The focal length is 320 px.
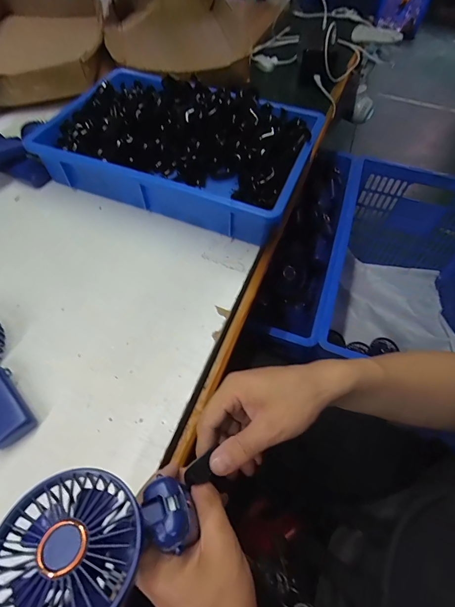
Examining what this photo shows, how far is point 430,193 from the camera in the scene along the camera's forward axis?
1021 mm

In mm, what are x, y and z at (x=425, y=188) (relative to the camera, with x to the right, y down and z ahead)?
(621, -359, 1008)

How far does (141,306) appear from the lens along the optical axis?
44.9 centimetres

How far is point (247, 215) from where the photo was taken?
0.45m

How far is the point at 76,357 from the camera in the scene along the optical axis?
0.40m

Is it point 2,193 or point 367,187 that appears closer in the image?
point 2,193

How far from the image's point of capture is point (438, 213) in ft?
3.55

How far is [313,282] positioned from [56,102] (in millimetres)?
679

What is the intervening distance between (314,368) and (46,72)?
2.535 feet

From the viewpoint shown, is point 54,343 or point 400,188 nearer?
point 54,343

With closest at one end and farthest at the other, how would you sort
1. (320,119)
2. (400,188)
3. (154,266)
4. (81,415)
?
(81,415) → (154,266) → (320,119) → (400,188)

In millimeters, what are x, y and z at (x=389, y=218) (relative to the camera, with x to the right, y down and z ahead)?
(565, -295, 1118)

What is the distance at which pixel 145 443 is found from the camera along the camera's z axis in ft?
1.15

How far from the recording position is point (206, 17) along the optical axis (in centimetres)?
101.2

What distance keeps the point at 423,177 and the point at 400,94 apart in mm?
1363

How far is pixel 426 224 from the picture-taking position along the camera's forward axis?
1117mm

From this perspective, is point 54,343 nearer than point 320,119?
Yes

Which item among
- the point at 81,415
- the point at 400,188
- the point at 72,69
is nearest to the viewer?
the point at 81,415

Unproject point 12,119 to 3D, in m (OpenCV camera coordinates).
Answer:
(-0.476, -0.407, 0.711)

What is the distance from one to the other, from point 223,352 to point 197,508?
206mm

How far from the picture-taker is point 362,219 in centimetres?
113.3

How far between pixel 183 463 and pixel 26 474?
6.40 inches

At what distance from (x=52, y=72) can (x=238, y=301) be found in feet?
2.04
